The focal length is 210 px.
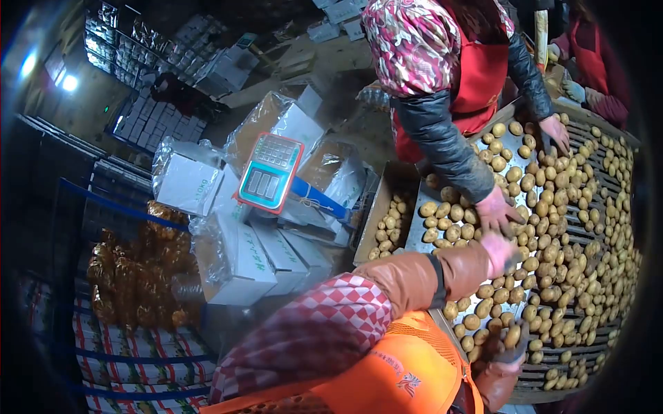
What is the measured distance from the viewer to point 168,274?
4.824ft

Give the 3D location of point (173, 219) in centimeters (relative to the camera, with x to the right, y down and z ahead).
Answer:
(-141.0, 18.0, 161.7)

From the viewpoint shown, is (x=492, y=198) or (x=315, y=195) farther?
(x=315, y=195)

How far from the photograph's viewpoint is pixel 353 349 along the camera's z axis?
0.509ft

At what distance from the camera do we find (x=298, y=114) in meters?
0.924

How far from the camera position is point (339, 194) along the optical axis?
1031mm

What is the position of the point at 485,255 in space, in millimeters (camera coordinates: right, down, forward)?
(302, 104, 305)

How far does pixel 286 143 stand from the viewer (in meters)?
0.667

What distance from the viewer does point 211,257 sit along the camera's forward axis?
3.281 ft

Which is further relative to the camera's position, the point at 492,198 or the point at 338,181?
the point at 338,181

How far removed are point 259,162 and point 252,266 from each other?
19.81 inches

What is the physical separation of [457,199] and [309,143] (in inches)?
29.90

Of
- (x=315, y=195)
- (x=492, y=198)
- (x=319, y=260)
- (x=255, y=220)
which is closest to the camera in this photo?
(x=492, y=198)

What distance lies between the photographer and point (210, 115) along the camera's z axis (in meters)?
2.874

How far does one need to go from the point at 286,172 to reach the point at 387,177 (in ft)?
1.404

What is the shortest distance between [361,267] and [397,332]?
0.395 ft

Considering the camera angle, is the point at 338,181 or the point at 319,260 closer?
the point at 338,181

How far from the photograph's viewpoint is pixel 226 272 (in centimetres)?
76.1

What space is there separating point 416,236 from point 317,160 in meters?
0.764

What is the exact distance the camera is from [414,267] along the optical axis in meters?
0.308

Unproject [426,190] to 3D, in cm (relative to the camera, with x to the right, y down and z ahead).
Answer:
(31.8, -3.0, 61.1)

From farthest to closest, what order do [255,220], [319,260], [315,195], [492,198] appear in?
[319,260] > [255,220] > [315,195] > [492,198]

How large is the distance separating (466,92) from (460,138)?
10.8 centimetres
